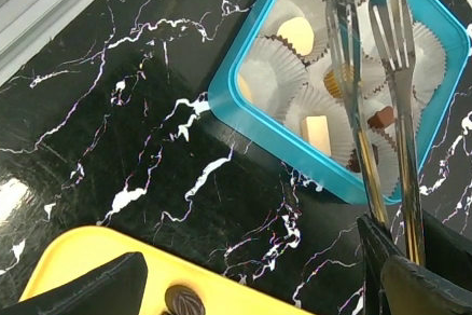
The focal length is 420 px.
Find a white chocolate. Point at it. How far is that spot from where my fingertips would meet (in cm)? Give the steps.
Where the fingertips would meet: pixel (264, 269), depth ≈ 14.9 cm
White chocolate: pixel (295, 31), depth ≈ 34.4 cm
Ahead = object depth − fingertip depth = 34.4 − 14.9 = 19.5 cm
Right of the fingertips ≈ 2.3 cm
Down from the fingertips ≈ -16.9 cm
Straight-line distance = √(ahead² + right² + down²) = √(19.5² + 2.3² + (-16.9)²) = 25.9 cm
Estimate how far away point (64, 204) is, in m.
0.302
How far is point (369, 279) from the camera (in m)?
0.315
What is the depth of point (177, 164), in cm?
33.5
